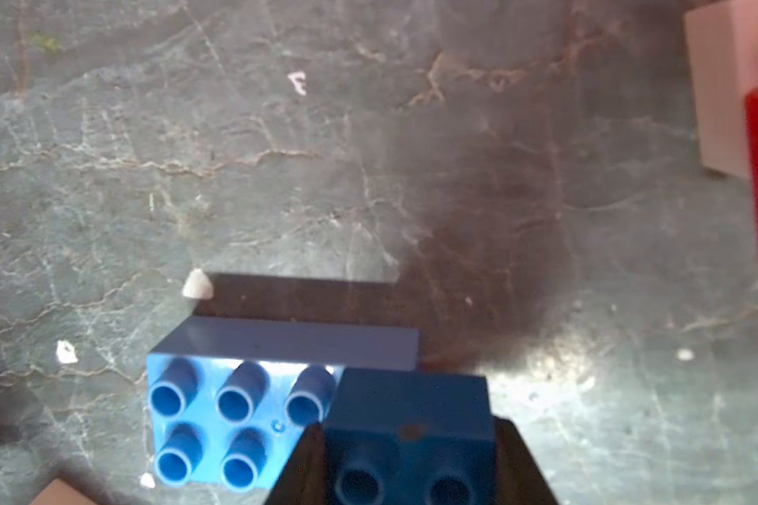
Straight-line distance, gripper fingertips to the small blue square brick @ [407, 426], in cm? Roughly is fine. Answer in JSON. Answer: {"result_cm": 1}
